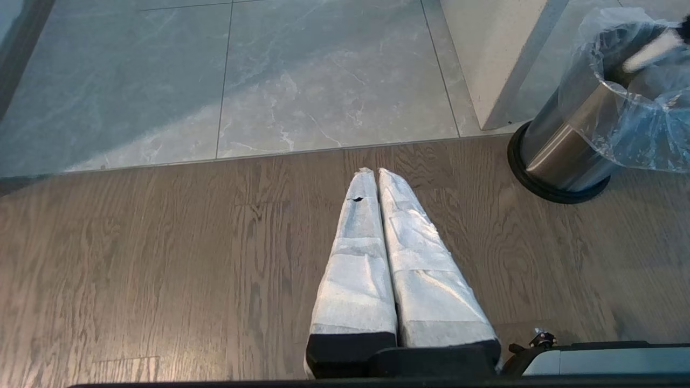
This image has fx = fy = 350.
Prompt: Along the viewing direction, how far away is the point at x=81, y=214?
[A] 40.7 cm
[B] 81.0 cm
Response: [B]

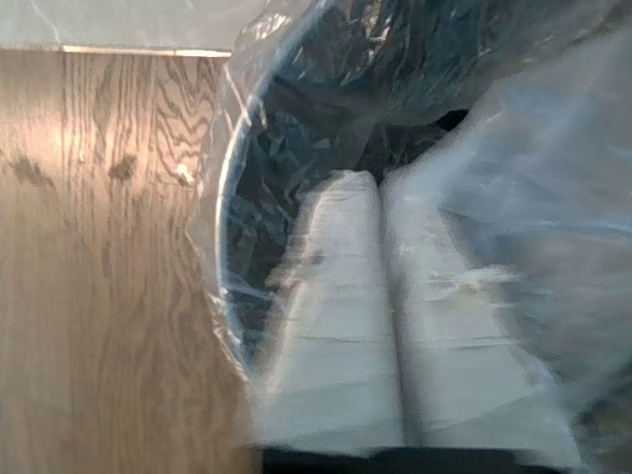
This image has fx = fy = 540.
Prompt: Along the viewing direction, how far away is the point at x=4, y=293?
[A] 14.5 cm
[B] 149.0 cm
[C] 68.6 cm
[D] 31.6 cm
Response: [C]

